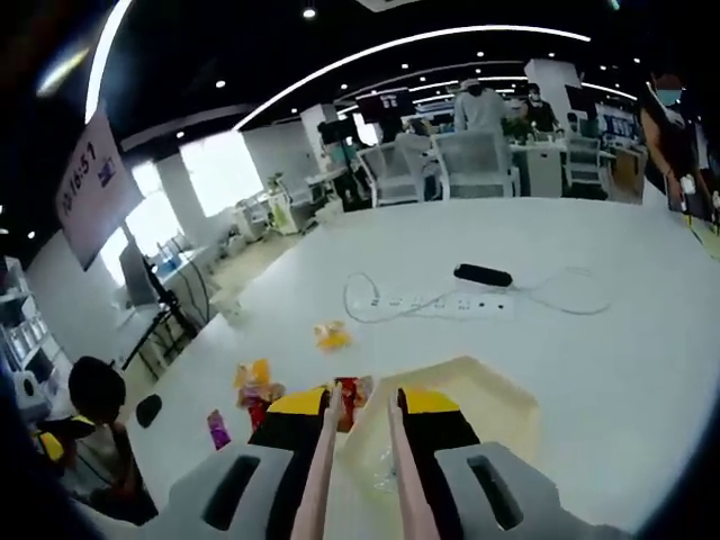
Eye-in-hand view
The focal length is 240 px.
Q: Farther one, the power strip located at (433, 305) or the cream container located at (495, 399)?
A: the power strip
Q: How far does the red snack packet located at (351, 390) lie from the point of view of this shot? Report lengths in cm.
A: 29.7 cm
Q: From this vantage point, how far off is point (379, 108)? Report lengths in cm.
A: 214.8 cm
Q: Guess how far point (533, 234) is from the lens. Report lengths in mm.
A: 485 mm
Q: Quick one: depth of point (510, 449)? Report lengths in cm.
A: 16.5 cm
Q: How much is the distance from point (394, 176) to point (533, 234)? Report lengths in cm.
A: 154.2 cm
